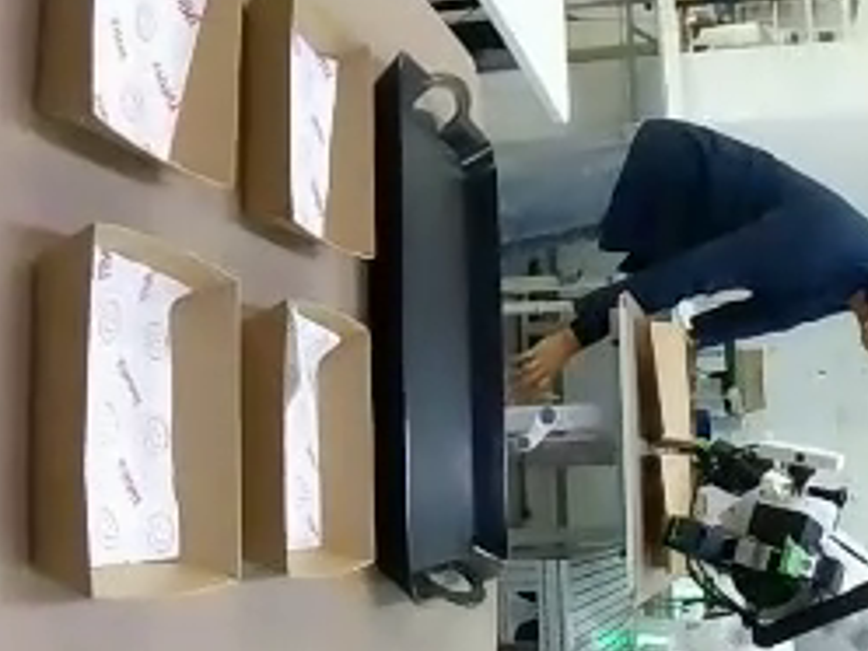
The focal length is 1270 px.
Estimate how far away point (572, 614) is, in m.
2.681
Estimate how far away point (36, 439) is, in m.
0.469
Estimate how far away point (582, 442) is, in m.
2.694
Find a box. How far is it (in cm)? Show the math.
Position in the image: (204, 323)
Endpoints: (136, 232), (136, 596)
Size in the image = 596 - 232 = 364 px
True size ≈ 15.7 cm
Depth = focal length * true size / size in the image = 1270 * 15.7 / 364 = 54.8 cm
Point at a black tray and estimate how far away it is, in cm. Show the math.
Position in the image: (453, 190)
Endpoints: (429, 74), (442, 595)
Size in the image = sqrt((442 - 429)^2 + (595 - 74)^2) = 521 px
True size ≈ 41.2 cm
Depth = focal length * true size / size in the image = 1270 * 41.2 / 521 = 100.4 cm
